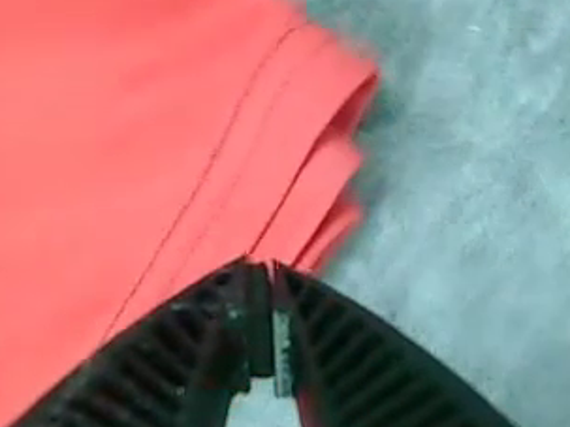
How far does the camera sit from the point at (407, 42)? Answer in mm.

192

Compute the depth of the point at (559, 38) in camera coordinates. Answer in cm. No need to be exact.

19

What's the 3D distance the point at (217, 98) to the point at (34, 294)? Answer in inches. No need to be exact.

3

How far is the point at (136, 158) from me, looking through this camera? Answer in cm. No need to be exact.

20

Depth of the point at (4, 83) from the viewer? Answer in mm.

198

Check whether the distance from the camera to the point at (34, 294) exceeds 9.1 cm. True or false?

True.

